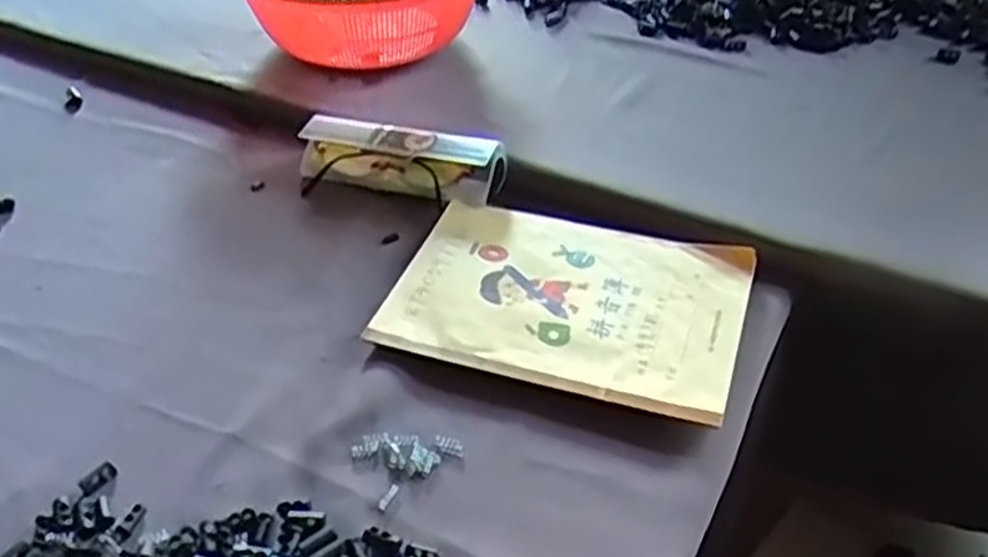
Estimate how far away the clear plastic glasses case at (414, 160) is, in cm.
62.4
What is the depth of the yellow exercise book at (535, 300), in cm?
52.0
